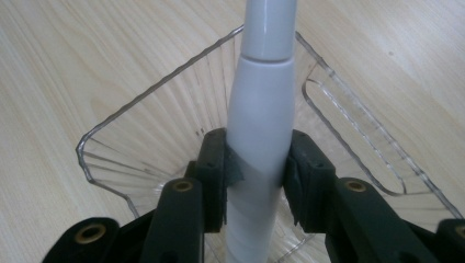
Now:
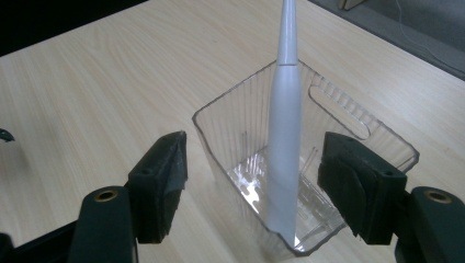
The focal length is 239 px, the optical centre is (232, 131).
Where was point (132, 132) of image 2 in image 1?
[54, 104]
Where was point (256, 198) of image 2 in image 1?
hidden
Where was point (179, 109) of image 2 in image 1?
[121, 69]
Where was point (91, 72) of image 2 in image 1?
out of view
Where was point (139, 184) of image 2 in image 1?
on the gripper
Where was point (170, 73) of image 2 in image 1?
[109, 11]
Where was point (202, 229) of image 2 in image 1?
hidden
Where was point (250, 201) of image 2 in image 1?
hidden
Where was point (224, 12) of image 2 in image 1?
out of view
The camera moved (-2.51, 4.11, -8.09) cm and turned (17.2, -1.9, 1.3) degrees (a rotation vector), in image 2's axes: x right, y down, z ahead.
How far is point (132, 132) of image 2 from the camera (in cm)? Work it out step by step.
Match in image 1: (54, 104)
Lens distortion: small
With the camera's turn undone = (54, 104) rotated by (-17.2, 1.9, -1.3) degrees = (64, 180)
Parallax in x = 64 - 132 = -68 px
Pixels from centre = 64 - 232 = -168 px
Depth = (focal length * move right - pixels from centre * move ahead) / parallax = (239 * (-2.51) - (-168) * (-8.09)) / (-68) = (-599.89 - 1359.12) / (-68) = -1959.01 / (-68) = 28.8 cm
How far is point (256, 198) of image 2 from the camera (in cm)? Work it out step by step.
Match in image 1: hidden, so can't triangulate
Estimated depth ~ 23.7 cm
